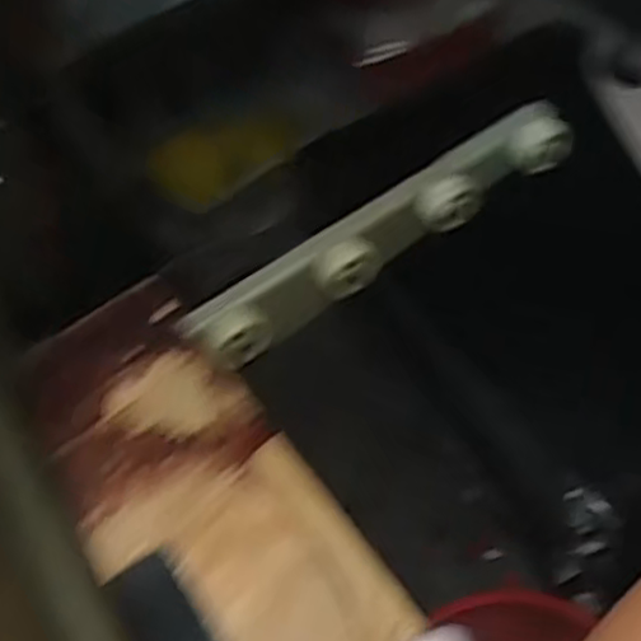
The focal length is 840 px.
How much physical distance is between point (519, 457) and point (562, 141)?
1.891 ft

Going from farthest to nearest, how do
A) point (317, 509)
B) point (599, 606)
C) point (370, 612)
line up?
1. point (599, 606)
2. point (317, 509)
3. point (370, 612)

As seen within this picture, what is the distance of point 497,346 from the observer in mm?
1184

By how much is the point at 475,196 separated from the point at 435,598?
0.937 meters

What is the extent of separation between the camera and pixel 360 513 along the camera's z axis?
1.553m

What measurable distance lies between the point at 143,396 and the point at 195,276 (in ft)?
3.662

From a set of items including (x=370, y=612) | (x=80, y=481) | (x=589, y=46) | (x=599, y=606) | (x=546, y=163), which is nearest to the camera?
(x=370, y=612)

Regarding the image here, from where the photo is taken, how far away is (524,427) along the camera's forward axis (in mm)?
1185

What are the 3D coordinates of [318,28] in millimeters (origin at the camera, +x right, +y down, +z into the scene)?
(2, -498, 1546)

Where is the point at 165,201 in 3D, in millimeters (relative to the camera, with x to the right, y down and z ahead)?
(-283, -215, 1653)

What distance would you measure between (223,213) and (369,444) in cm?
52.7

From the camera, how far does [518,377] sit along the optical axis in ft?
3.888

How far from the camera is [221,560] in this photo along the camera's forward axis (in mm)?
523

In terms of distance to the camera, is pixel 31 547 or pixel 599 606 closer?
pixel 31 547

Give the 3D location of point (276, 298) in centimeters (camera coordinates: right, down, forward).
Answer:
(-3.5, -1.7, 71.0)

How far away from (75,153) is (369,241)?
0.940m

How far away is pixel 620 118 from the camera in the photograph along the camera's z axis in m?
1.276

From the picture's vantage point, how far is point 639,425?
110.6 cm

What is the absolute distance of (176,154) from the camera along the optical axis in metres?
1.594

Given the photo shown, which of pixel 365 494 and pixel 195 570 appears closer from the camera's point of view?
pixel 195 570

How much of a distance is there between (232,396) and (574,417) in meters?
0.681

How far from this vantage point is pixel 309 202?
1.685 m
